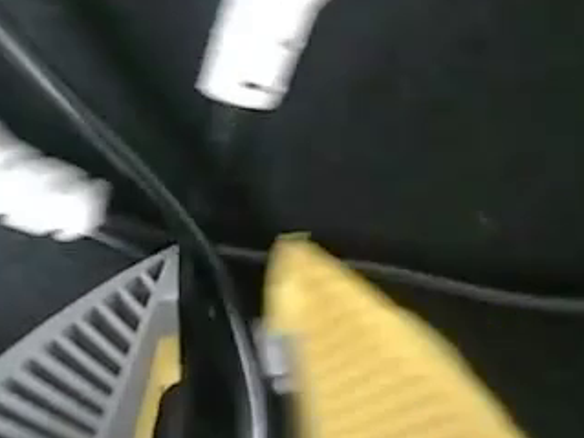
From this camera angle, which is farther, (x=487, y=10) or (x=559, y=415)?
(x=559, y=415)

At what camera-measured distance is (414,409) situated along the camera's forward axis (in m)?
0.10

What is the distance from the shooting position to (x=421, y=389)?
99 millimetres

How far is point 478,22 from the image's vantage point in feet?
0.33

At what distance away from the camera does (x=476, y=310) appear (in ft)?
0.39

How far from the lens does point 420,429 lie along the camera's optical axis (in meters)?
0.09

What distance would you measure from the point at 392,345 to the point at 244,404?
0.075ft

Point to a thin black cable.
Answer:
(248, 361)

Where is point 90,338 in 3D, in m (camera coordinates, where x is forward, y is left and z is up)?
(0.103, 0.025, -0.015)

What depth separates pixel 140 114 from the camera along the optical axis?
0.10 m

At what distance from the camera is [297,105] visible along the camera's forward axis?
104 mm

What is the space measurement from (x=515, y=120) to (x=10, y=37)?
0.209ft

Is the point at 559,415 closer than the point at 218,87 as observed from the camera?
No

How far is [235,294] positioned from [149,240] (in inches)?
0.53

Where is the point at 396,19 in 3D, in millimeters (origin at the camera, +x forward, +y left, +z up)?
(101, -13, 24)

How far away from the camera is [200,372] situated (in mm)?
118
